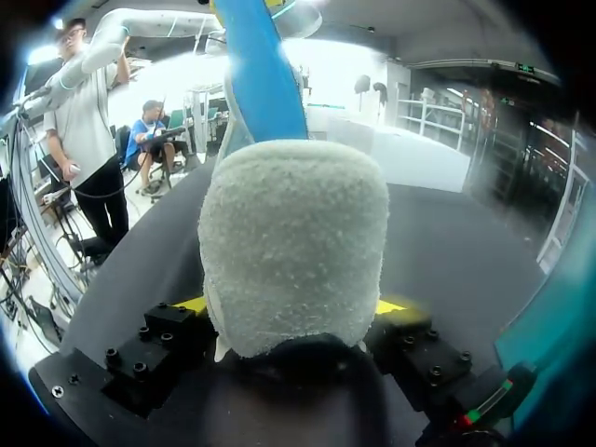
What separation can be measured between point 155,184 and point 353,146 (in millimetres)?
2883

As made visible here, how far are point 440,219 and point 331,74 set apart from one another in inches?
178.37

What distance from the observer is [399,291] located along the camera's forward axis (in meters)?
0.143

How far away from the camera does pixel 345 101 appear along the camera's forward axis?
3653 millimetres

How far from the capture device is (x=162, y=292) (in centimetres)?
13.4

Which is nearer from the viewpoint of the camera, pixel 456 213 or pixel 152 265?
pixel 152 265

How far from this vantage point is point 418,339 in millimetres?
56

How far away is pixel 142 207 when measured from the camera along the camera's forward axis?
5.923 feet

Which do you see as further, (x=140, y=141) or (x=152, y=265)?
(x=140, y=141)

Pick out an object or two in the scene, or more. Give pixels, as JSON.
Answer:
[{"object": "insole", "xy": [265, 75]}]

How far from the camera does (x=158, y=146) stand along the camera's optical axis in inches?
68.13

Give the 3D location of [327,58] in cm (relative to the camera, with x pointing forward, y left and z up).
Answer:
(310.4, -77.1, 363.5)

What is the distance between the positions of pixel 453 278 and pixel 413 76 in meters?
5.533

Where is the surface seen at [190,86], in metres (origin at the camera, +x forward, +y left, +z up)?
(1.355, 0.976, 1.330)

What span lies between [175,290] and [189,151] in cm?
230.6

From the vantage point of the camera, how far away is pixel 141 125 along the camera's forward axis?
1553mm

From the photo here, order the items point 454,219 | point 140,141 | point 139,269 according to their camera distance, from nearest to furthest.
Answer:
point 139,269 < point 454,219 < point 140,141

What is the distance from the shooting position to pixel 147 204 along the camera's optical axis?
186.2cm
